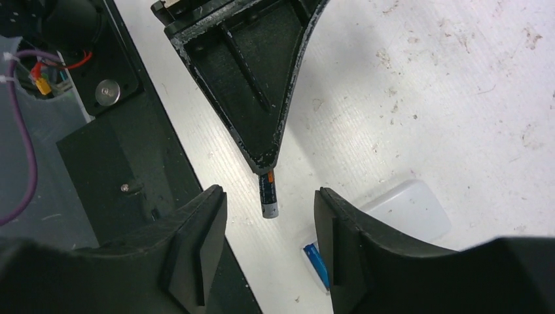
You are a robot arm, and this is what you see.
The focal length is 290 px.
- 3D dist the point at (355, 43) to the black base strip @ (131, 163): 27.0 centimetres
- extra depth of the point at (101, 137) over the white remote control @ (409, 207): 6.6 centimetres
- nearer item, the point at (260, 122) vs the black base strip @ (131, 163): the point at (260, 122)
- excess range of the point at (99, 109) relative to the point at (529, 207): 6.1 centimetres
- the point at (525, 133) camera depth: 25.9 centimetres
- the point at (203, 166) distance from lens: 30.1 centimetres
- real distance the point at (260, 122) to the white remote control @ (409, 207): 17.4 centimetres
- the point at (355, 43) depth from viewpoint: 28.6 centimetres
